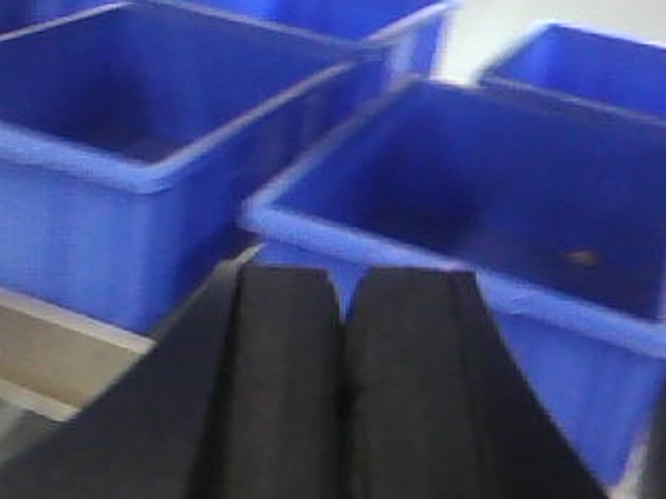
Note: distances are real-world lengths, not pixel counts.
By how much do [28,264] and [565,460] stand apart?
102.6 cm

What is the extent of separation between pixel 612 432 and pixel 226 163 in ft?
1.41

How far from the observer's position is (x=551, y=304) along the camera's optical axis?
2.812 ft

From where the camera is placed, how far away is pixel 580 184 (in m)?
1.19

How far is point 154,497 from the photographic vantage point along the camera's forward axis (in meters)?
0.08

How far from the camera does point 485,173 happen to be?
4.362 ft

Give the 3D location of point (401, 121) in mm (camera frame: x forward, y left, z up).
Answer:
(1218, -81, 151)

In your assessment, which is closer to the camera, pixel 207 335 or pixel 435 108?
pixel 207 335

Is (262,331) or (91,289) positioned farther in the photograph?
(91,289)

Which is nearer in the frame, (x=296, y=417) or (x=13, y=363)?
(x=296, y=417)

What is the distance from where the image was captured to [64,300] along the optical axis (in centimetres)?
106.1

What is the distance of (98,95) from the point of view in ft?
4.18

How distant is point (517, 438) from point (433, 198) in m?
1.28

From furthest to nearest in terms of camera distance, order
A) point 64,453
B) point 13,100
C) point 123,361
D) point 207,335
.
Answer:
point 13,100 > point 123,361 > point 207,335 > point 64,453

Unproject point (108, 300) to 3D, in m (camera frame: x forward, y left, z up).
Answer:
(1.026, 0.219, -0.049)

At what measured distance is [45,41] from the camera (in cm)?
114.6

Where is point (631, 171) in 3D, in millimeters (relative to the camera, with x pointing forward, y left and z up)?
(1115, -318, 84)

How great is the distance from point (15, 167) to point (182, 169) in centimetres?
18.3

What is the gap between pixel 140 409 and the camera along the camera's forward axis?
0.09 m

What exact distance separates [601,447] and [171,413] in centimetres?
92.7

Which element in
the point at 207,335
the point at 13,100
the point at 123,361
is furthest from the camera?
the point at 13,100

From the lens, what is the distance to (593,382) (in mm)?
921
